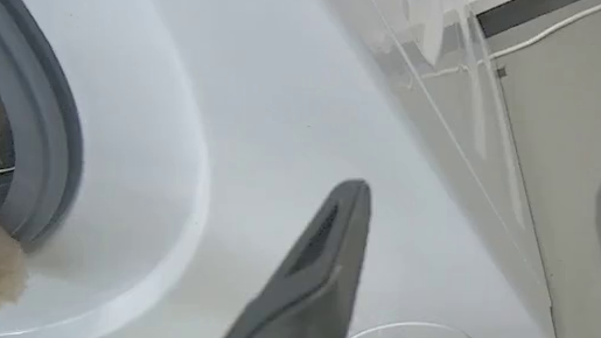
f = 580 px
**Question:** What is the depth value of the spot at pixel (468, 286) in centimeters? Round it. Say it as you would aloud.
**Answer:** Thirty-nine centimetres

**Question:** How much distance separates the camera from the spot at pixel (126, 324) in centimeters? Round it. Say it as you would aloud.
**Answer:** Forty-five centimetres

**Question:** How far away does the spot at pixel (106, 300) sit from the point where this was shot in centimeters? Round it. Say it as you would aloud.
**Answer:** Forty-six centimetres

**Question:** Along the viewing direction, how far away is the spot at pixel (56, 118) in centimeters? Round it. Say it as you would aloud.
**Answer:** Thirty-four centimetres

